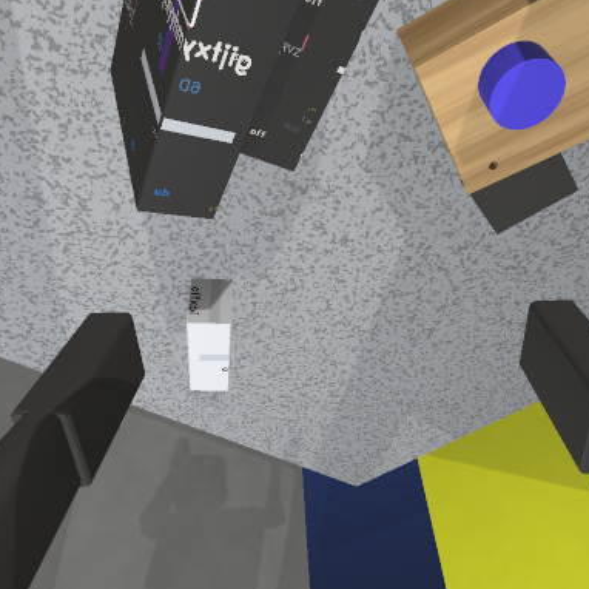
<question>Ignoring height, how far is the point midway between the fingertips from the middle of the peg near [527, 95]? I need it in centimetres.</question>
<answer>About 9.6 cm.</answer>
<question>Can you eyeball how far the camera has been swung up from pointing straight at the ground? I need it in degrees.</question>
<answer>About 47 deg.</answer>
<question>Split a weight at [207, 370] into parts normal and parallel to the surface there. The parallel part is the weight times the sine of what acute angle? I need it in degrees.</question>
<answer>About 0 deg.</answer>
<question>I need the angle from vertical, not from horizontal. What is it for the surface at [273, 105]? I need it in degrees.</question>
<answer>About 90 deg.</answer>
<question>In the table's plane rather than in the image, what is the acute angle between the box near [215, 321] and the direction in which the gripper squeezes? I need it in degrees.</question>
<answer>About 80 deg.</answer>
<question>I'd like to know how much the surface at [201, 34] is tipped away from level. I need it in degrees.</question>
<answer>About 15 deg.</answer>
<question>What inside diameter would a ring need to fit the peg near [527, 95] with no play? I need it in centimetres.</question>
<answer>About 3.1 cm.</answer>
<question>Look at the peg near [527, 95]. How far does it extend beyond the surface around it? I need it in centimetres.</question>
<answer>About 1.7 cm.</answer>
